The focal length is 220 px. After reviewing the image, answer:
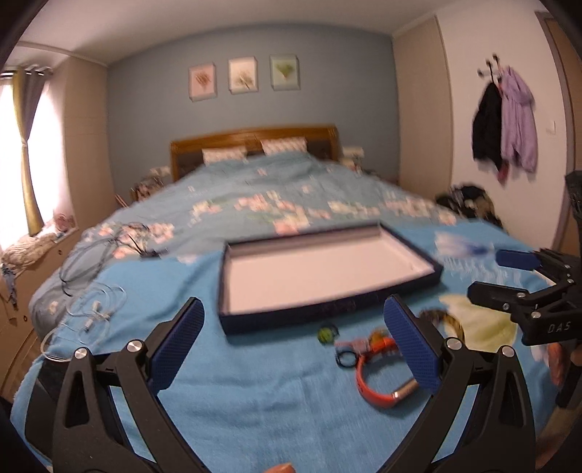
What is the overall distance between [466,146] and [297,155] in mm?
1552

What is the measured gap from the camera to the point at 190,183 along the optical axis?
5.066 ft

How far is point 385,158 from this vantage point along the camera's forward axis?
2441 mm

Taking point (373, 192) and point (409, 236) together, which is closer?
point (409, 236)

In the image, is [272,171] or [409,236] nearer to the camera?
[409,236]

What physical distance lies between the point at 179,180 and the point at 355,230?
2.245 meters

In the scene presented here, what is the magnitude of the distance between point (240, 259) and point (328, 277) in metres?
0.153

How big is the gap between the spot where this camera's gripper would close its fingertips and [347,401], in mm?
113

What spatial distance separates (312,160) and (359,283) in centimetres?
181.0

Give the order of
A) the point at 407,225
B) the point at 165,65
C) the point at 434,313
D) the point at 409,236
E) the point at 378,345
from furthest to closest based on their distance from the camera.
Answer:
1. the point at 165,65
2. the point at 407,225
3. the point at 409,236
4. the point at 434,313
5. the point at 378,345

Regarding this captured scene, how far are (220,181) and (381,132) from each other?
1958 mm

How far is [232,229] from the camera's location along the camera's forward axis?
0.617m

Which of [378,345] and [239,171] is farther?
[239,171]

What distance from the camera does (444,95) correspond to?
142.5 cm

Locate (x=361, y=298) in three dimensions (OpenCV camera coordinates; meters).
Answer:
(0.076, 0.071, 0.237)

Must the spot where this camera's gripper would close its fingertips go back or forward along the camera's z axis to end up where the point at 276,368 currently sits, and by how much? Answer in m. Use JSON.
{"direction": "forward", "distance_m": 0.050}

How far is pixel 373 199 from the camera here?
3.370ft

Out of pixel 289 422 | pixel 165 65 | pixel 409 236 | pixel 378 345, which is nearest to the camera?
pixel 289 422

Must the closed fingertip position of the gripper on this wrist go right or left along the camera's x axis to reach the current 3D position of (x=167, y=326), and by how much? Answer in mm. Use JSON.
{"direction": "left", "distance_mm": 52}

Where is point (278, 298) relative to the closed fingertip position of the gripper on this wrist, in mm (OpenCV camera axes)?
(-20, 47, 148)

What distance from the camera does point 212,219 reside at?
68.3cm

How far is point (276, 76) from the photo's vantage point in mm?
1945

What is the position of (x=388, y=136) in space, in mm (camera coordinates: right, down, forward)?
(1135, -1174, 2335)

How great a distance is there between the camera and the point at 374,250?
382 mm

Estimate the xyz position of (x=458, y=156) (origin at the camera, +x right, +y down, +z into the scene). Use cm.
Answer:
(147.1, -69.4, 151.6)

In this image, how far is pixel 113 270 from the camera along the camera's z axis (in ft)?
1.095
